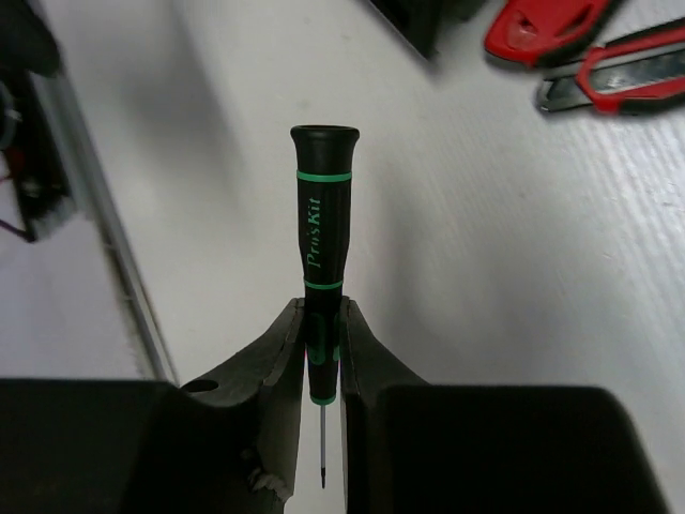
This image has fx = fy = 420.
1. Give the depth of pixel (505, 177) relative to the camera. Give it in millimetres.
Pixel (505, 177) sits about 206 millimetres away.
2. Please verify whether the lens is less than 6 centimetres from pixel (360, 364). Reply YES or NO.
NO
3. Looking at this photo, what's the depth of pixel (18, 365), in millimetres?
That's 481 millimetres.
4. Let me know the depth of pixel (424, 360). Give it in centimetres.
24 centimetres, roughly.
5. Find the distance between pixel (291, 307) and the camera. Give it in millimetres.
Roughly 133 millimetres from the viewpoint.
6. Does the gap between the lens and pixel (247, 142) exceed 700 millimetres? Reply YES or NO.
NO
